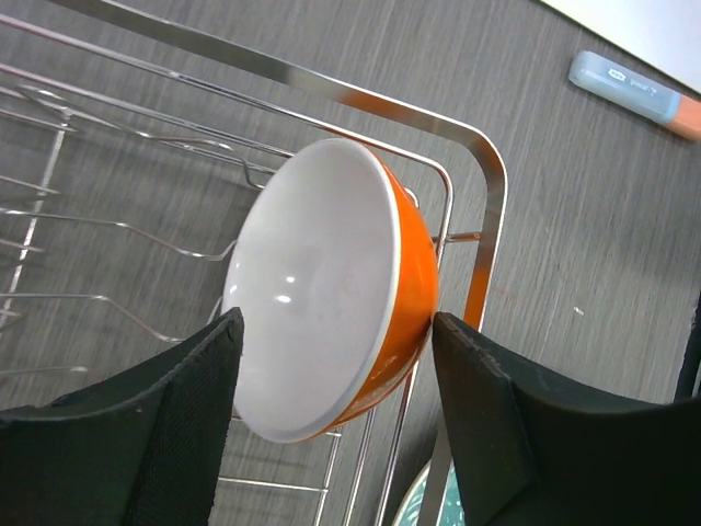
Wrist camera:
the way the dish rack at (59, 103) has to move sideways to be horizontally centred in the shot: right.
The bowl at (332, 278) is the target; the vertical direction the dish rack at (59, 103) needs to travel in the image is down.
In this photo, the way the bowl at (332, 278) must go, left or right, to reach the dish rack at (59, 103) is left.
